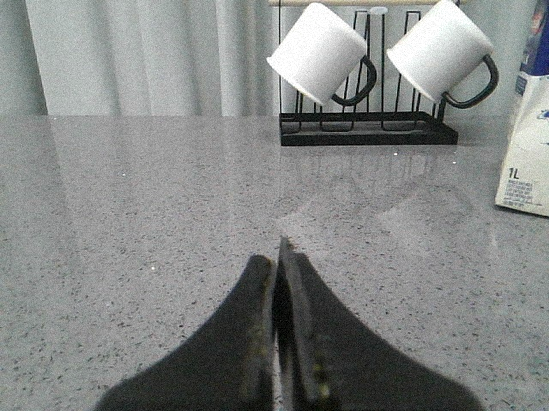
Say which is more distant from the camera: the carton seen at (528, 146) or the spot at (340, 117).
the spot at (340, 117)
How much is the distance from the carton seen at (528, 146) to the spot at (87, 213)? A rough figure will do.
37 cm
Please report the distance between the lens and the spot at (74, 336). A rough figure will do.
23 cm
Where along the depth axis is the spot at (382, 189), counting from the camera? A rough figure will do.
41 cm
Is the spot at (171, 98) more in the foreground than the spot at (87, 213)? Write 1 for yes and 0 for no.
0
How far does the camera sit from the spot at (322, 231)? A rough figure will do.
34 cm
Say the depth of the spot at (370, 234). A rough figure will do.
33 cm
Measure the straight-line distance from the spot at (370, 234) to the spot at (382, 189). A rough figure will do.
10 cm
